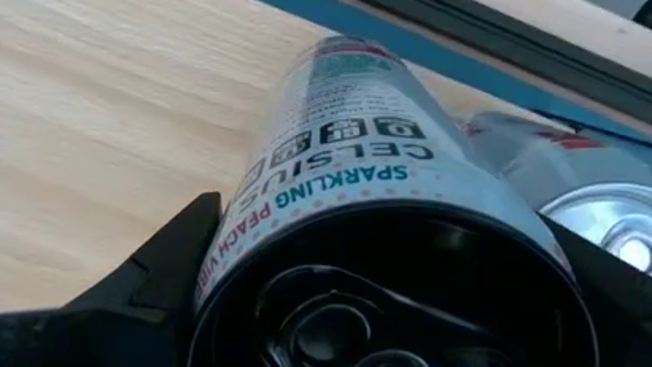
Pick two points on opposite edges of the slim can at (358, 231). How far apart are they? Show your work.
True size ≈ 4.5 cm
Edge pixels: (218, 231), (549, 231)
Size in the image = 549 − 218 = 331 px
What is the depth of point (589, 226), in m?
0.147
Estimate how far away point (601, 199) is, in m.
0.148
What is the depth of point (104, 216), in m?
0.251
